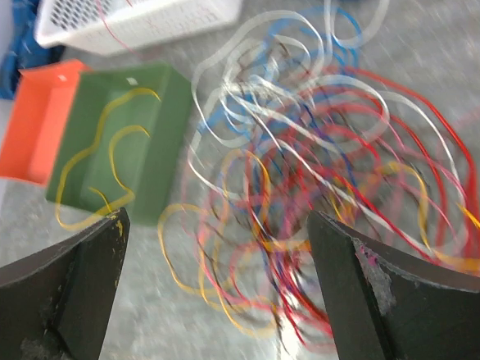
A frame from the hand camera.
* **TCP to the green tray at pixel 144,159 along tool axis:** 17.1 cm
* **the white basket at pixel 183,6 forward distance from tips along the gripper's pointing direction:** 30.0 cm
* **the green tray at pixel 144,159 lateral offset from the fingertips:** left: 8.6 cm
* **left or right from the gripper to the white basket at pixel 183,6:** left
